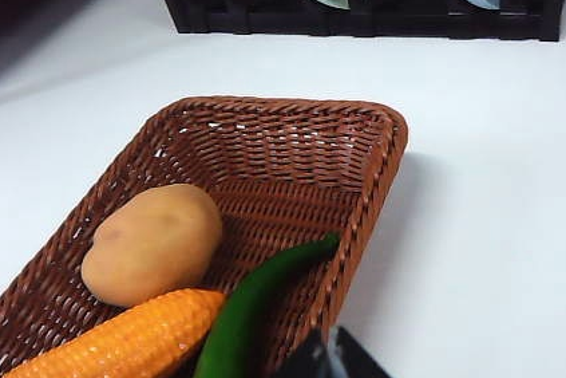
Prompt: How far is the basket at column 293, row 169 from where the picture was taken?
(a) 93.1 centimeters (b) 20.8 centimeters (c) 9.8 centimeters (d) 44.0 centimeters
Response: d

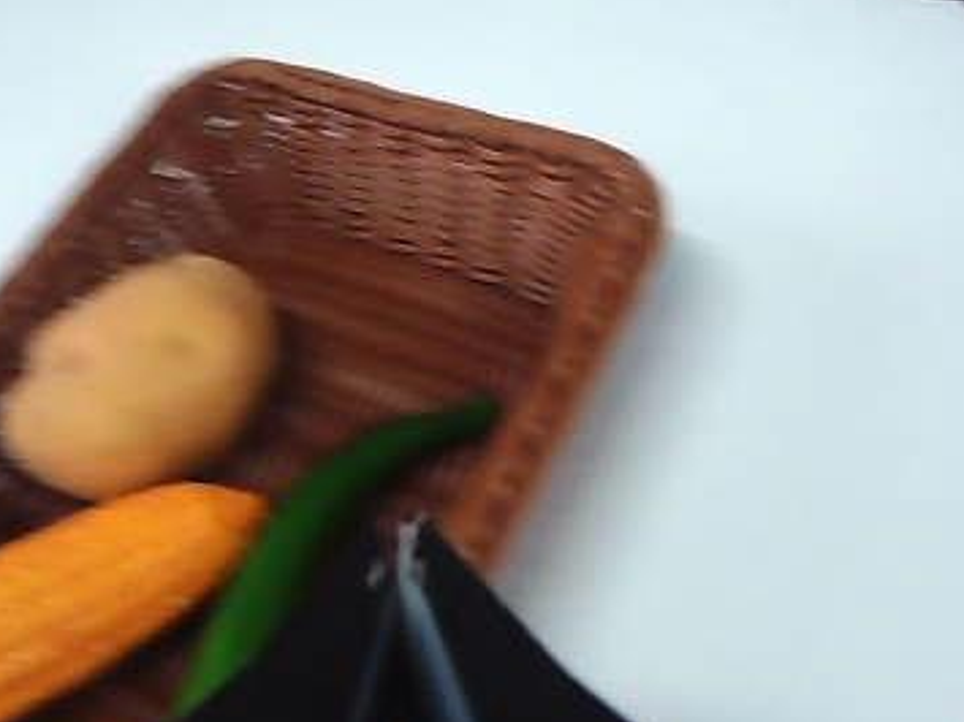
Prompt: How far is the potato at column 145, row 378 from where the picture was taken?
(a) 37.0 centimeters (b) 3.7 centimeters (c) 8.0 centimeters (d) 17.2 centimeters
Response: a

